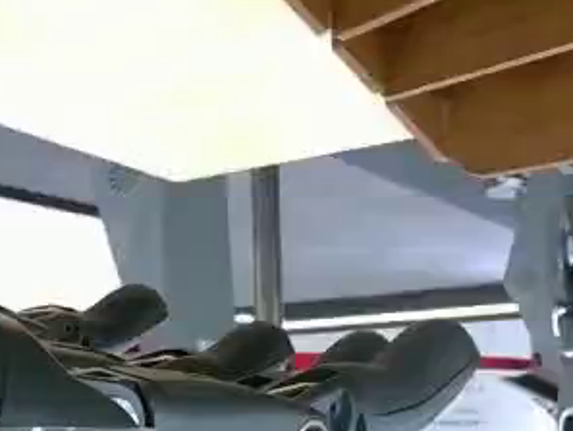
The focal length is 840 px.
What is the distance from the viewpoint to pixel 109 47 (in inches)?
19.05

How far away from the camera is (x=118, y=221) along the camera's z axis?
1668 millimetres

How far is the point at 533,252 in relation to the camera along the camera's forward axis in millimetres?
3811

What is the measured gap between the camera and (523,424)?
903.8cm

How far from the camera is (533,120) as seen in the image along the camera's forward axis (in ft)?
0.77

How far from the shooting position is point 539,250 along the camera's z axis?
3.80m

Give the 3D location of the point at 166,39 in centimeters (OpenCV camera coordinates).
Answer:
(-7.0, -10.3, 48.0)

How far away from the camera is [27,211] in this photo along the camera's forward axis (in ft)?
12.71

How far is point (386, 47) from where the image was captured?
0.23 metres

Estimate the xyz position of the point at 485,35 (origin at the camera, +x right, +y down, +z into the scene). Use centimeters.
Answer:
(5.1, -4.7, 21.5)

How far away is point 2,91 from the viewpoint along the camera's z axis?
54.3 centimetres
